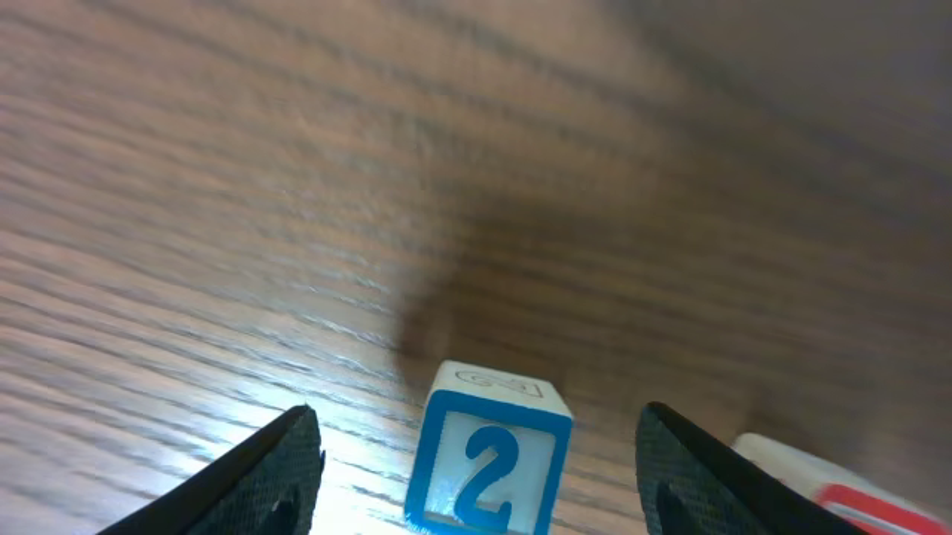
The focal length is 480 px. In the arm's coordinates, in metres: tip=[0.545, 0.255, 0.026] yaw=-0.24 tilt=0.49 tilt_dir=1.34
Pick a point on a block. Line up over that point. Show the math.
Block: at (497, 416)
Going straight down, the gripper lands at: (470, 442)
Gap right in the image: about 0.005 m
Gap up in the image: about 0.005 m
Image right, in the arm's axes = (cos(yaw), sin(yaw)) = (cos(-0.24), sin(-0.24)) = (0.971, -0.238)
Image up, in the arm's axes = (-sin(yaw), cos(yaw)) = (0.238, 0.971)
Move = gap right * image right + gap up * image up = 0.005 * (0.971, -0.238) + 0.005 * (0.238, 0.971) = (0.006, 0.004) m
Goal = tip + move = (0.545, 0.255) + (0.006, 0.004) = (0.551, 0.259) m
Length of the move = sqrt(0.006^2 + 0.004^2) = 0.007 m
Lined up before moving (within 0.02 m)? 0.007 < 0.02, so yes
